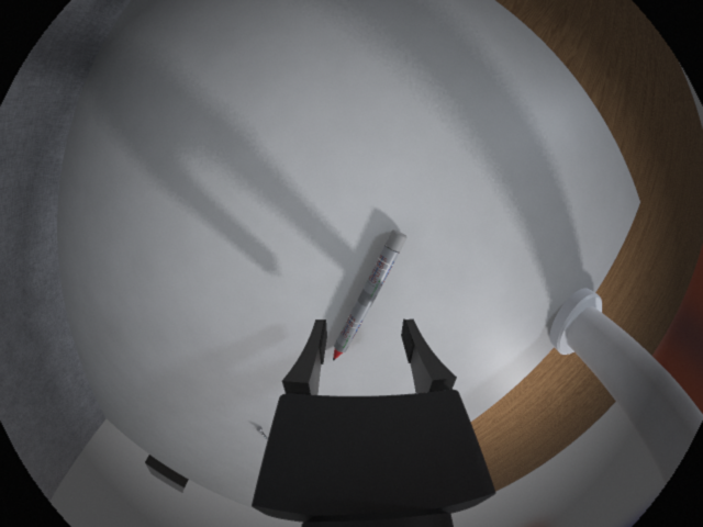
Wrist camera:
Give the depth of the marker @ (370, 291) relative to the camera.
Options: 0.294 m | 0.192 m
0.192 m
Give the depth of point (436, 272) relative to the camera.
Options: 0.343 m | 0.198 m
0.198 m
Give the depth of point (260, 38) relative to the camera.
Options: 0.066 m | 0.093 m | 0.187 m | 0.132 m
0.132 m
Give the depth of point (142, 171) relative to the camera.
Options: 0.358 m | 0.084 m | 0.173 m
0.173 m
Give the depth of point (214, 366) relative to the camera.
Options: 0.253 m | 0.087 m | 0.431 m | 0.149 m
0.253 m
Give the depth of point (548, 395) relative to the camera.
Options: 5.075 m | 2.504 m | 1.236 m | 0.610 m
1.236 m
